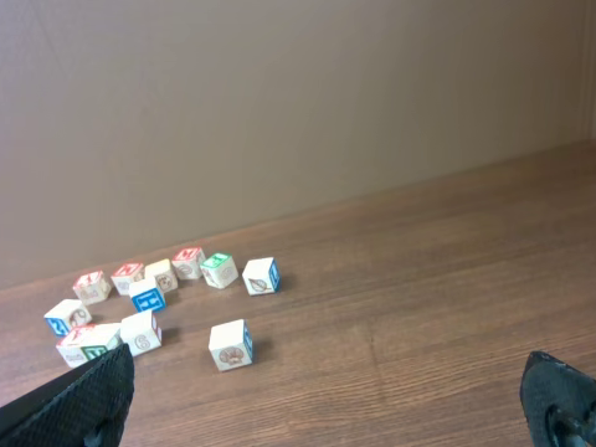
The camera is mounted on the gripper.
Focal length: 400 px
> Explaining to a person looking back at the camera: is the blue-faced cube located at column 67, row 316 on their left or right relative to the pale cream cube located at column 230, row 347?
Right
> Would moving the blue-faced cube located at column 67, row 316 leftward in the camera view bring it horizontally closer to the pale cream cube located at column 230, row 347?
No
